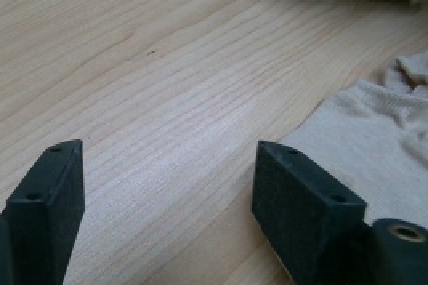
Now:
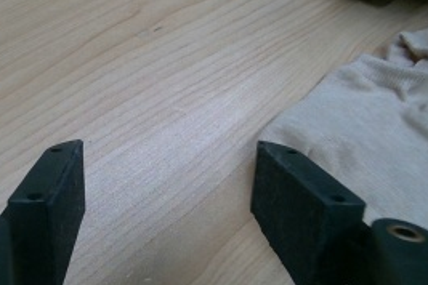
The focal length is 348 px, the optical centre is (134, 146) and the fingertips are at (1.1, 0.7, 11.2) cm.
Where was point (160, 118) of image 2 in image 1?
[154, 147]
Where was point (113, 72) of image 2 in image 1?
[105, 99]
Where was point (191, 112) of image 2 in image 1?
[186, 142]
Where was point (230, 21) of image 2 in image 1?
[224, 44]
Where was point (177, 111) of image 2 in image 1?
[171, 140]
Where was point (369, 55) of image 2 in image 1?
[366, 80]
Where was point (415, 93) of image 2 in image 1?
[414, 120]
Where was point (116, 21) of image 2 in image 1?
[109, 45]
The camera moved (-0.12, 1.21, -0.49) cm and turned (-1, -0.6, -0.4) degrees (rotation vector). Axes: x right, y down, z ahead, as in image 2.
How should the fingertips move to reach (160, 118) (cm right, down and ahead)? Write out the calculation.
In image 1: (154, 147)
Lens distortion: small
Corrected for the turn = (154, 147) rotated by (1, 0.6, 0.4) degrees = (158, 141)
Shift in y = 141 − 118 = 23 px
Pixels from centre = 141 − 146 = -5 px
Depth = (focal length × move down − pixels from centre × move ahead) ÷ shift = (348 × 1.21 − (-5) × (-0.49)) ÷ 23 = (421.08 − 2.45) ÷ 23 = 418.63 ÷ 23 = 18.2 cm
Right of the camera = (x − centre x) × depth ÷ focal length = (160 − 134) × 18.2 ÷ 348 = 1.4 cm
Down from the camera = (y − centre y) × depth ÷ focal length = (118 − 146) × 18.2 ÷ 348 = -1.5 cm
From the fingertips = (right, down, depth) − fingertips = (1.4, -1.5, 18.2) − (1.1, 0.7, 11.2) = (0.3, -2.2, 7.0) cm
If I closed now, would that point be between the fingertips? no
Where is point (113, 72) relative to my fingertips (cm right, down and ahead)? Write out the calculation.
In image 1: (105, 99)
Lens distortion: small
Corrected for the turn = (105, 99) rotated by (1, 0.6, 0.4) degrees = (109, 93)
Shift in y = 93 − 72 = 21 px
Pixels from centre = 93 − 146 = -53 px
Depth = (focal length × move down − pixels from centre × move ahead) ÷ shift = (348 × 1.21 − (-53) × (-0.49)) ÷ 21 = (421.08 − 25.97) ÷ 21 = 395.11 ÷ 21 = 18.8 cm
Right of the camera = (x − centre x) × depth ÷ focal length = (113 − 134) × 18.8 ÷ 348 = -1.1 cm
Down from the camera = (y − centre y) × depth ÷ focal length = (72 − 146) × 18.8 ÷ 348 = -4.0 cm
From the fingertips = (right, down, depth) − fingertips = (-1.1, -4.0, 18.8) − (1.1, 0.7, 11.2) = (-2.2, -4.7, 7.6) cm
If I closed now, would that point be between the fingertips? no
